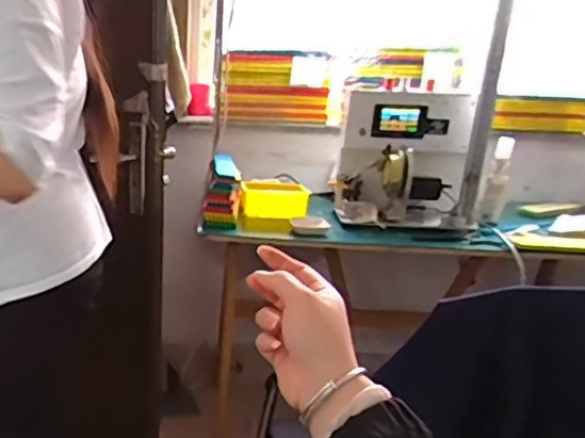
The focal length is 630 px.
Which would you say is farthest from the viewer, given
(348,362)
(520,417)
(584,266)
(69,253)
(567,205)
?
(567,205)

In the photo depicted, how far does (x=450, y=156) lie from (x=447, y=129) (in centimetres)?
6.9

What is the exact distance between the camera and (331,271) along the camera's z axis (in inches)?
76.03

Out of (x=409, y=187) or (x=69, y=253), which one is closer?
(x=69, y=253)

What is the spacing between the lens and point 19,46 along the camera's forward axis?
746mm

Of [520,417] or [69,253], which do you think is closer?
[520,417]

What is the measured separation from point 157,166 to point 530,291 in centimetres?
82.0

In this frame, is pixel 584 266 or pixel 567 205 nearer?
pixel 584 266

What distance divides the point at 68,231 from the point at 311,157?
1290 mm

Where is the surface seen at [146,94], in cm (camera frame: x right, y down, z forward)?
(-29.8, -24.6, 126.9)

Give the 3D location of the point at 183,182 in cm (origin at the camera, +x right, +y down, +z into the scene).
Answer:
(-36.2, -11.3, 204.7)

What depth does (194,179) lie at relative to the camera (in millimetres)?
2032

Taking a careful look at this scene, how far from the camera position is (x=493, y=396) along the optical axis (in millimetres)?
804

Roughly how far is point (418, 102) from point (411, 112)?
26 mm

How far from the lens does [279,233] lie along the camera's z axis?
163.4cm

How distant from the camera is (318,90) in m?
2.032

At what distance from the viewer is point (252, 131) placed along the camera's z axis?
2.225 metres

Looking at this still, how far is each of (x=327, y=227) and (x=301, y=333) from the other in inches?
45.11

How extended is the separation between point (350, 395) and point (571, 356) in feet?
1.324

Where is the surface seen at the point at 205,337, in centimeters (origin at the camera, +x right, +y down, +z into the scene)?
(-31.4, 42.3, 217.6)

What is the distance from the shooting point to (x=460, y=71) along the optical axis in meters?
1.974

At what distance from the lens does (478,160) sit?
1752mm

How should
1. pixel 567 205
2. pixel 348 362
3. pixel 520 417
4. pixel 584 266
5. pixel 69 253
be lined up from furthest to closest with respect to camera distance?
pixel 567 205 → pixel 584 266 → pixel 69 253 → pixel 520 417 → pixel 348 362
